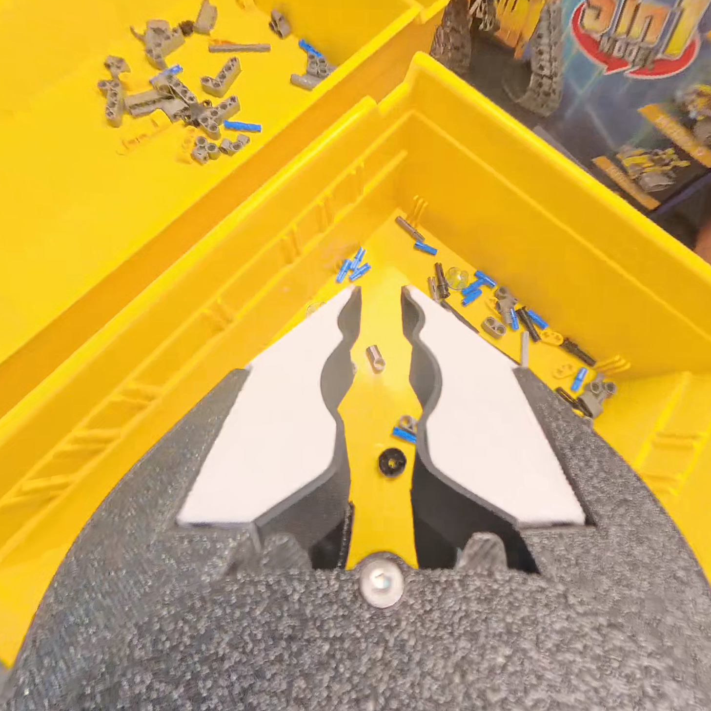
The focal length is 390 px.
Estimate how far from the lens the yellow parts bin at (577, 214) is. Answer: The camera is 169 mm from the yellow parts bin at (577, 214).
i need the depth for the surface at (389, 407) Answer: Its depth is about 233 mm.
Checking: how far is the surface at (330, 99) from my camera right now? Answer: The surface at (330, 99) sits about 169 mm away.
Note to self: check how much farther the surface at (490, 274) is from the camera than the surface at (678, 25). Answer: My estimate is 95 mm.
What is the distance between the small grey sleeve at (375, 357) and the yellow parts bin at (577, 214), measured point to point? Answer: Roughly 128 mm.
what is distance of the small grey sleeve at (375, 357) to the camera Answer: 232 mm or so.
